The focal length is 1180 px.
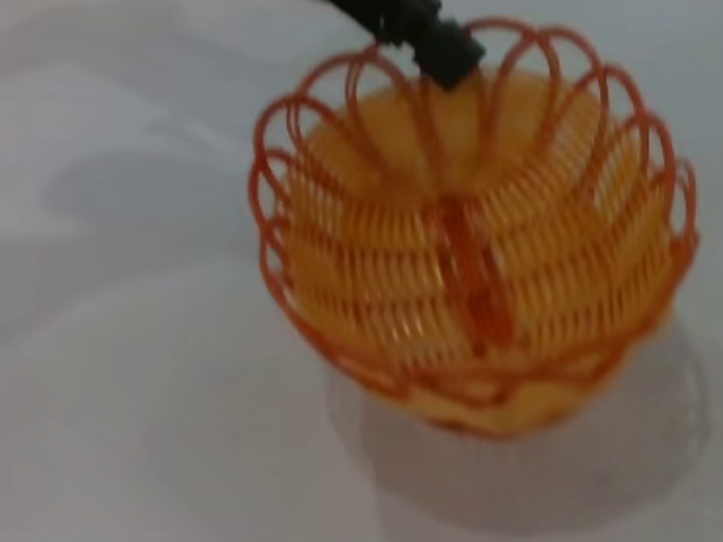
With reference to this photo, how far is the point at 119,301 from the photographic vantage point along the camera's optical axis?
17.20 inches

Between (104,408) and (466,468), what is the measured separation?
11.9 cm

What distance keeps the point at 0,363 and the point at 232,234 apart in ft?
0.343

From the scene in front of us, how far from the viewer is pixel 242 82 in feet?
1.939

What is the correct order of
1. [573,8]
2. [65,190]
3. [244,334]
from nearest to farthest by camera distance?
[244,334]
[65,190]
[573,8]

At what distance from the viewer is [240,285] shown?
0.442 m

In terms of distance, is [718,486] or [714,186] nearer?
[718,486]

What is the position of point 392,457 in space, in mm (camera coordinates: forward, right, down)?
(361, 10, 57)

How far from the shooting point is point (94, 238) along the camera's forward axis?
474 mm

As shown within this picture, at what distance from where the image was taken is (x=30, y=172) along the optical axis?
20.53 inches

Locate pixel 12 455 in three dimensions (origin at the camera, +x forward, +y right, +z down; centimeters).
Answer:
(37.1, -10.6, 5.6)

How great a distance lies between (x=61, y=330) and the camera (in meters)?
0.423

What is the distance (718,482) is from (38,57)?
0.429 meters

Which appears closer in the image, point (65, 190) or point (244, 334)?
point (244, 334)

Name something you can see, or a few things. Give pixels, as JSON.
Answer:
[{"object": "basket", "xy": [464, 301]}]

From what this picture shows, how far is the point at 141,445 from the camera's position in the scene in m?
0.372

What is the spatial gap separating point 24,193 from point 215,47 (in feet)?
0.541

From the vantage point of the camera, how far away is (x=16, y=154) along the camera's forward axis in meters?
0.536
